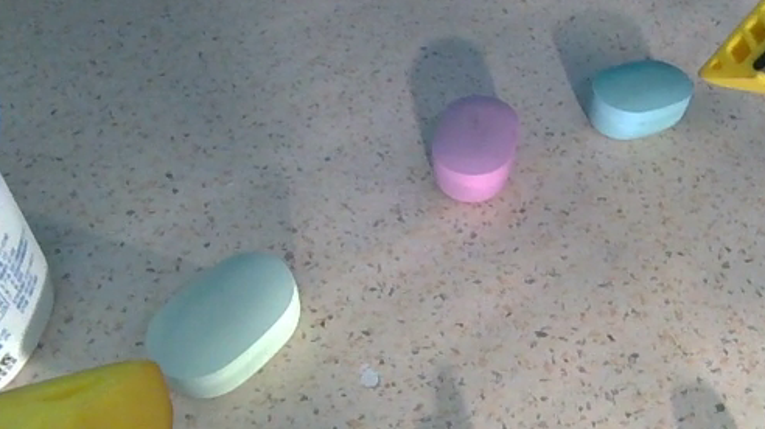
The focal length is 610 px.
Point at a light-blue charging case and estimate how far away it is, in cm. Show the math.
Location: (639, 98)
Opposite edges: (590, 100), (689, 100)
Span in the image = 689 - 590 = 99 px
Real span ≈ 5.3 cm
Depth = focal length · real span / span in the image = 610 · 5.3 / 99 = 32.7 cm
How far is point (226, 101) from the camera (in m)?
0.347
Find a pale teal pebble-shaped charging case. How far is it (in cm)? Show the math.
Location: (229, 320)
Opposite edges: (192, 281), (262, 366)
Span in the image = √((262 - 192)² + (366 - 281)²) = 110 px
Real span ≈ 4.3 cm
Depth = focal length · real span / span in the image = 610 · 4.3 / 110 = 23.8 cm
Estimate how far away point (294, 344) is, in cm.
24.8
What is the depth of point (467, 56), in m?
0.384
